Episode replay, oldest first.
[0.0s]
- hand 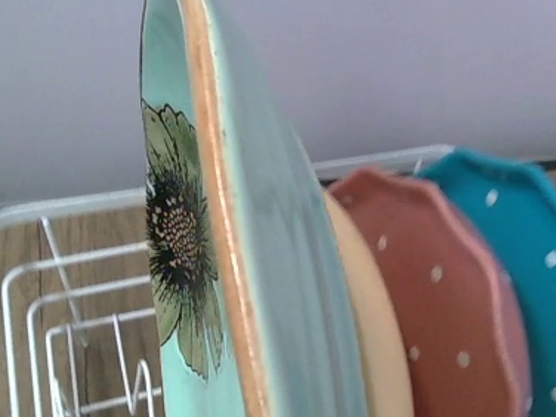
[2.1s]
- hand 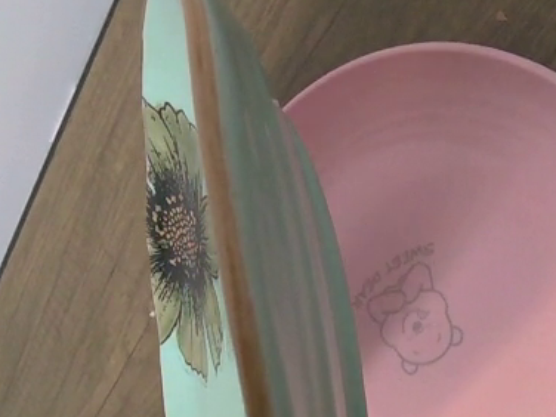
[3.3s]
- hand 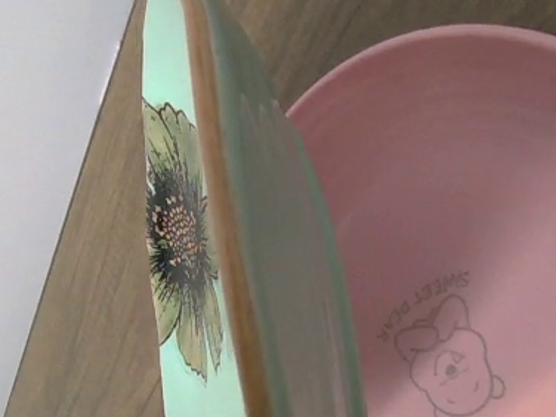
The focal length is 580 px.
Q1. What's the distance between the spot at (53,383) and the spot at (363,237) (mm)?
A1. 373

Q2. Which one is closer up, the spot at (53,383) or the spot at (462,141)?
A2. spot at (462,141)

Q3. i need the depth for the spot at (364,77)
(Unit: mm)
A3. 195

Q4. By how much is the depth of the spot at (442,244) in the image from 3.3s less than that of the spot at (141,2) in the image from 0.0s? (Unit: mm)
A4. 260

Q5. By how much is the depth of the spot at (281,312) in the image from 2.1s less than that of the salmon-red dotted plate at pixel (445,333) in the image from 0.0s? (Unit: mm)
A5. 176

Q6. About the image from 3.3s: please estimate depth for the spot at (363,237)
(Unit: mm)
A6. 207

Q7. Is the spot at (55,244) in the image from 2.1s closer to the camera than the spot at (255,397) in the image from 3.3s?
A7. no

